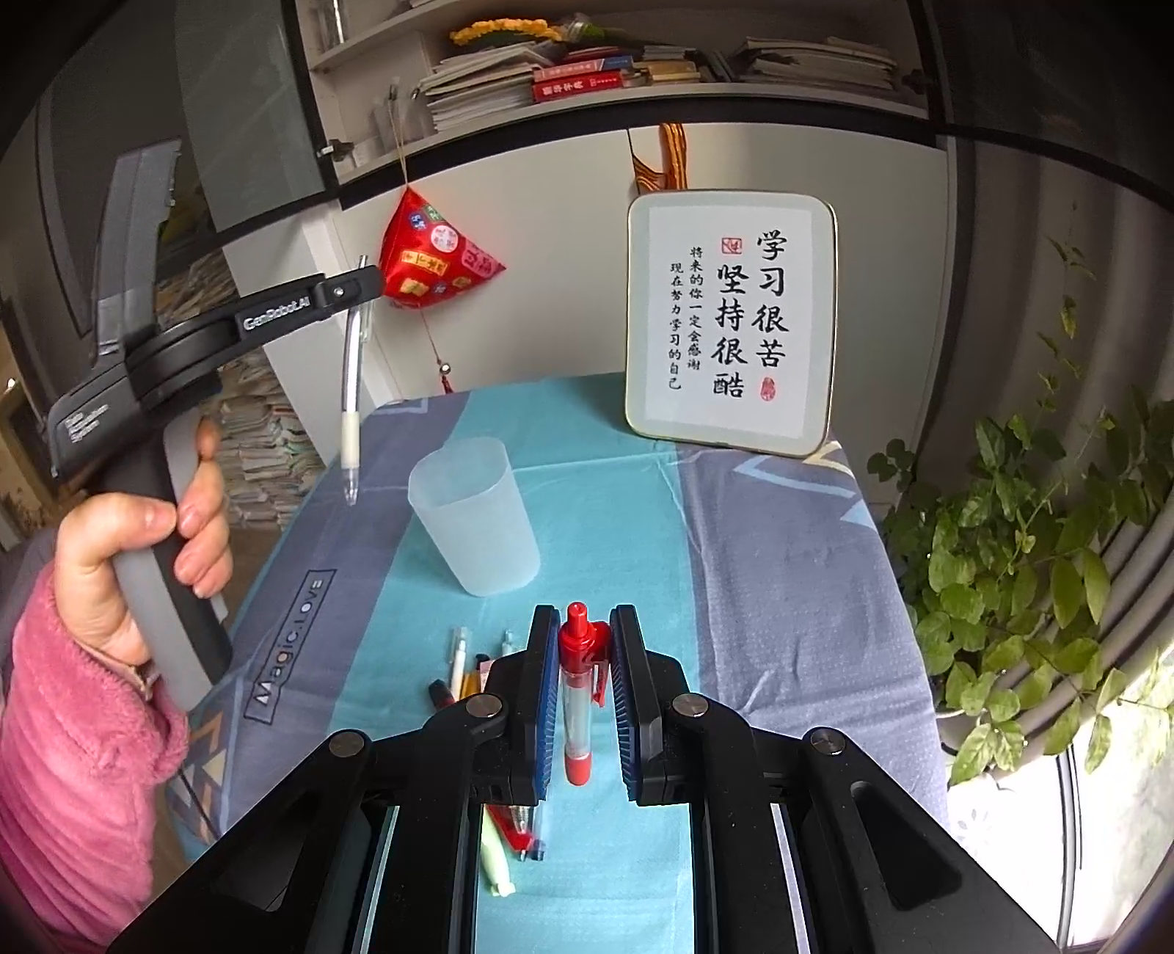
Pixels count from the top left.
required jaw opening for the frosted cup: 65 mm
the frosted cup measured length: 115 mm
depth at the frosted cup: 296 mm
